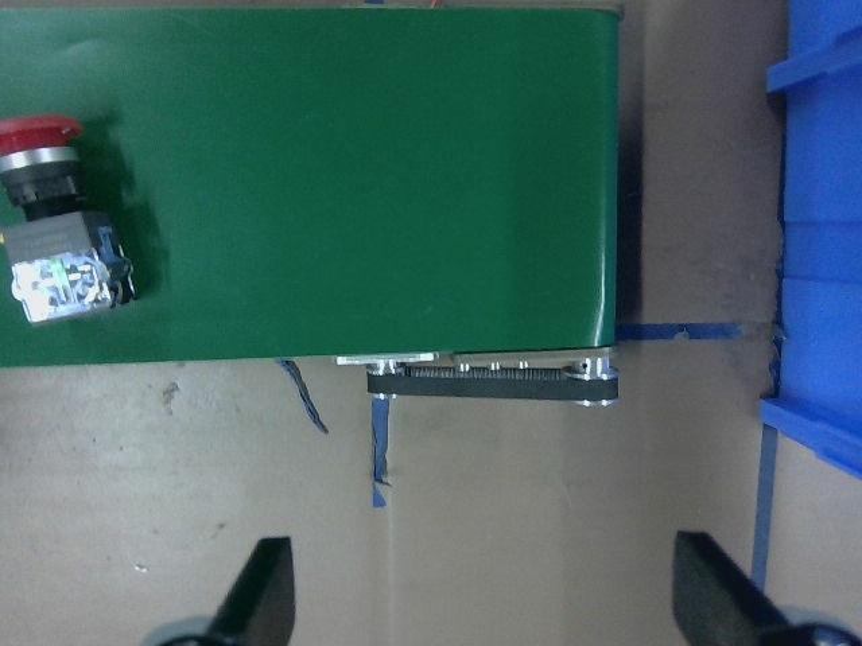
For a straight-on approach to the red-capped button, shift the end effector 0.165 m left and 0.123 m up.
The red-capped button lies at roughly 0.247 m from the camera.
